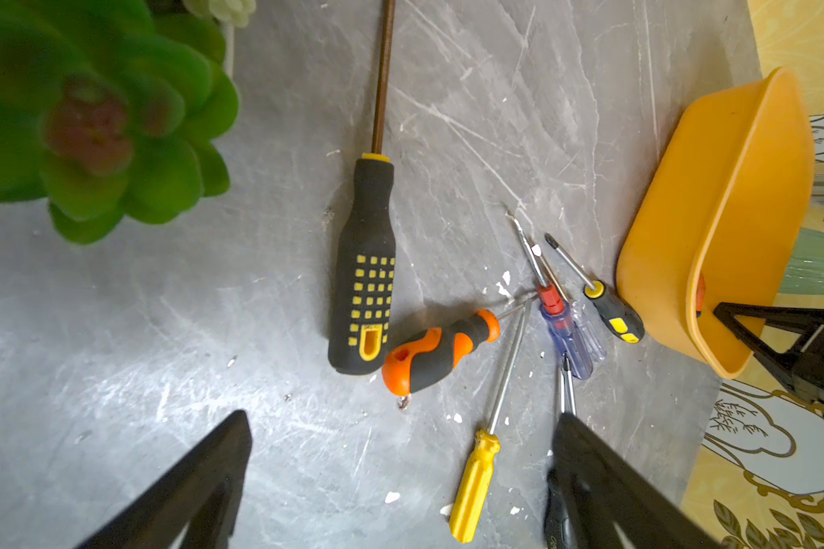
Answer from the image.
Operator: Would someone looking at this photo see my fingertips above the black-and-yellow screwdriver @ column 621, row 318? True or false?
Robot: False.
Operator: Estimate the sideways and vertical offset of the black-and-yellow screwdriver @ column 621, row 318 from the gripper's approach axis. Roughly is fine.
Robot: In the gripper frame, pointing the fingers straight at the black-and-yellow screwdriver @ column 621, row 318 calls for a shift of 20 cm to the right and 10 cm down.
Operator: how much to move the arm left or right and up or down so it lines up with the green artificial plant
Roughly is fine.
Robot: The sideways and vertical offset from the gripper's axis to the green artificial plant is 6 cm to the left and 8 cm up.
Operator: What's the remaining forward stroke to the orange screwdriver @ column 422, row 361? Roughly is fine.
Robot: The forward offset of the orange screwdriver @ column 422, row 361 from the gripper's fingertips along the gripper's axis is 6 cm.
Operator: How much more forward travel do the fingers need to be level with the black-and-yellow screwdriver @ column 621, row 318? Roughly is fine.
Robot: Measured along the approach axis, the fingertips are short of the black-and-yellow screwdriver @ column 621, row 318 by 17 cm.
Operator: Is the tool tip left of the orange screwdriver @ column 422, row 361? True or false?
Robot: true
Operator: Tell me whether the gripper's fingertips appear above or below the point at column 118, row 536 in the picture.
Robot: In the picture, the gripper's fingertips are above the point at column 118, row 536.
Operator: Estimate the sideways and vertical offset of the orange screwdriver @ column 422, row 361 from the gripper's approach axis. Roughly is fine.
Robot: To line the gripper up with the orange screwdriver @ column 422, row 361 in its own frame, it should move 1 cm to the right and 4 cm down.
